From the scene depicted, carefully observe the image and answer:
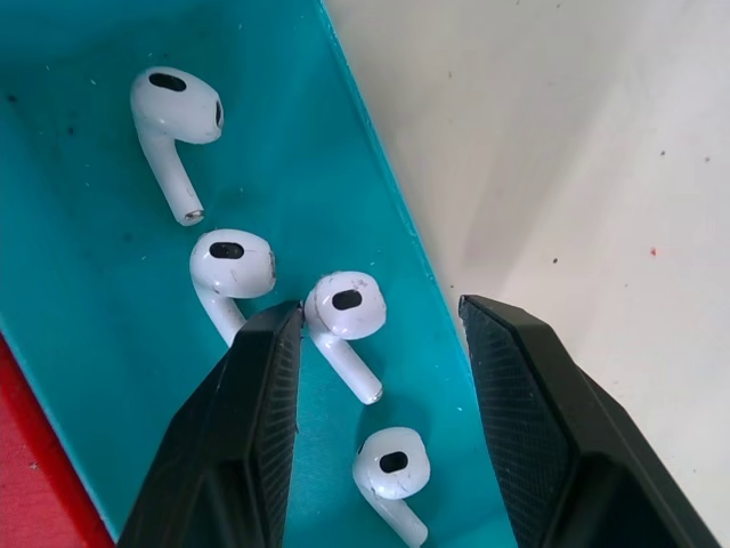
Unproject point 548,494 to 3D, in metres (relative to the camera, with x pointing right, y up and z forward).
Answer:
(0.026, -0.031, 0.063)

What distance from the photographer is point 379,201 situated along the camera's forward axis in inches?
4.43

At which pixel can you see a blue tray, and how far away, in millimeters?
[91, 297], 103 millimeters

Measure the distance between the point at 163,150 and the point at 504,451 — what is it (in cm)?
9.3

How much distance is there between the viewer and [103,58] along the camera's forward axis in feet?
0.334

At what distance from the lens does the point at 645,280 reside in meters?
0.123

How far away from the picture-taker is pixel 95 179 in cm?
10.5

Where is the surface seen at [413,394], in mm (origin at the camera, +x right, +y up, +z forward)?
(14, -31, 118)

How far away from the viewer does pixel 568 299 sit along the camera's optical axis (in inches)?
4.78

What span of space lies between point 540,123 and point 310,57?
0.060 m

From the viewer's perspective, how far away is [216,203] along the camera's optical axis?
10.8cm

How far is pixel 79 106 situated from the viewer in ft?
0.338

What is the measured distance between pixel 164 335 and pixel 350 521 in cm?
6.9

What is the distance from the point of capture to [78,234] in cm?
10.5

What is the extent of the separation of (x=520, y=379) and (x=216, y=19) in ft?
0.330
